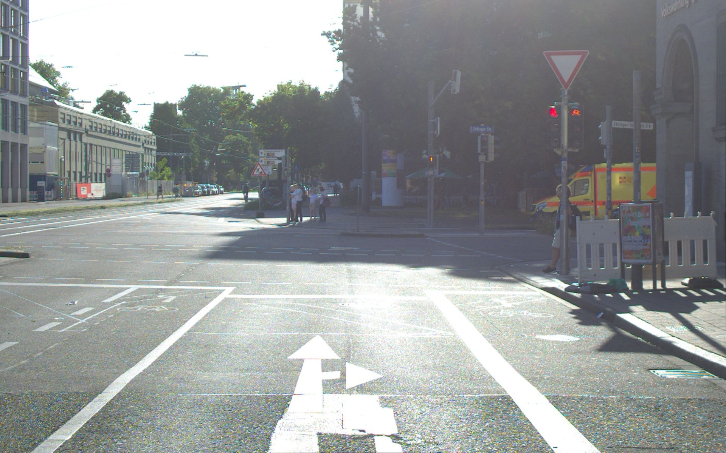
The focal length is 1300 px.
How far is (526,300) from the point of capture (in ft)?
62.4

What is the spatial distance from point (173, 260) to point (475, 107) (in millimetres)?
35146

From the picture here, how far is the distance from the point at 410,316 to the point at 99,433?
835 cm

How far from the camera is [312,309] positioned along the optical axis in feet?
54.8

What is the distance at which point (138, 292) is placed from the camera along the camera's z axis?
62.9 feet

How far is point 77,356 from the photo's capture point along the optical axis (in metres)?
11.7

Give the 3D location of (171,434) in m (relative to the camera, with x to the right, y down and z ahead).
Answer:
(-1.17, 1.32, 8.07)

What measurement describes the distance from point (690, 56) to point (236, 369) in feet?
65.4

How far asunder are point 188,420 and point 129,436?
26.1 inches

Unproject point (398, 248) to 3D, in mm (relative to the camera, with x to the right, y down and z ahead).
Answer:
(985, 684, 33954)

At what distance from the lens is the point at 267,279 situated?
2226 centimetres

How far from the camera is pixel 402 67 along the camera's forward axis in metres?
63.3

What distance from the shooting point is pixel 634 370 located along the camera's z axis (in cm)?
1159

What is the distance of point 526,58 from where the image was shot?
5821 cm

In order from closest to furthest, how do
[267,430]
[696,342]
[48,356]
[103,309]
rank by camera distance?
[267,430] < [48,356] < [696,342] < [103,309]

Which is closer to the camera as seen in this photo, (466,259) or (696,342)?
(696,342)

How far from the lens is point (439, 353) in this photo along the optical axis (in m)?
12.5

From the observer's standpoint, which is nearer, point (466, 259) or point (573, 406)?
point (573, 406)

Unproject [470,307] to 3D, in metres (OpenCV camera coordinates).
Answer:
(1.49, 1.17, 17.63)

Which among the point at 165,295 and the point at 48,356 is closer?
the point at 48,356

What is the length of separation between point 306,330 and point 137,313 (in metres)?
2.73

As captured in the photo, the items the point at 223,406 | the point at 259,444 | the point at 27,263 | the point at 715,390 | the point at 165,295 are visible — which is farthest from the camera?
the point at 27,263

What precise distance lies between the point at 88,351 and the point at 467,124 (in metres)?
51.4
